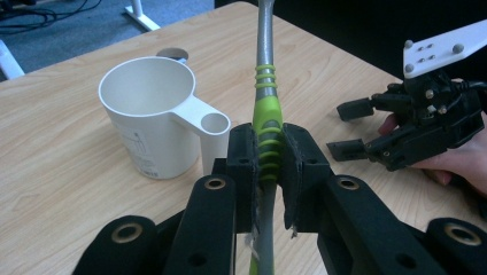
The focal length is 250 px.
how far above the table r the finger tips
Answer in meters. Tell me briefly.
The drop is 0.142 m.
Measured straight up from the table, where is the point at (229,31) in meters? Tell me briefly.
Its height is 0.000 m.
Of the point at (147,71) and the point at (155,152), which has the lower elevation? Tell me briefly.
It's the point at (155,152).
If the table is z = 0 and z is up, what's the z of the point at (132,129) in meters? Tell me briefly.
Its height is 0.082 m.
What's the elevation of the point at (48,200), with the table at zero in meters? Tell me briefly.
Its height is 0.000 m.
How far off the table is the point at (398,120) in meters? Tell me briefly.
Its height is 0.043 m.
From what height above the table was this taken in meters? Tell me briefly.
The camera is at 0.233 m.
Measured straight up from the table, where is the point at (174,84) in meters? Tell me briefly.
It's 0.076 m up.
